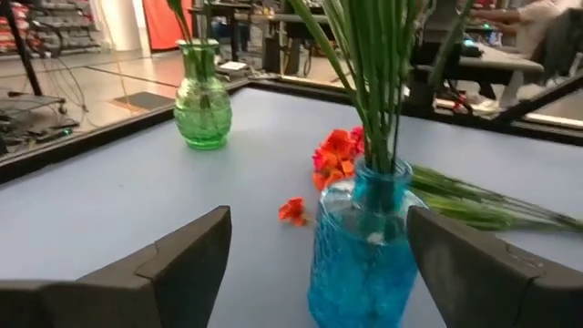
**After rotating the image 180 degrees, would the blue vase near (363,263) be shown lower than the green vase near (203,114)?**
no

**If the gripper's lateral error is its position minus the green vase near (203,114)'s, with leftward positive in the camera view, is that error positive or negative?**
negative

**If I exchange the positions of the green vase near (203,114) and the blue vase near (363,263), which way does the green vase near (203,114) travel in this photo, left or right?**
right

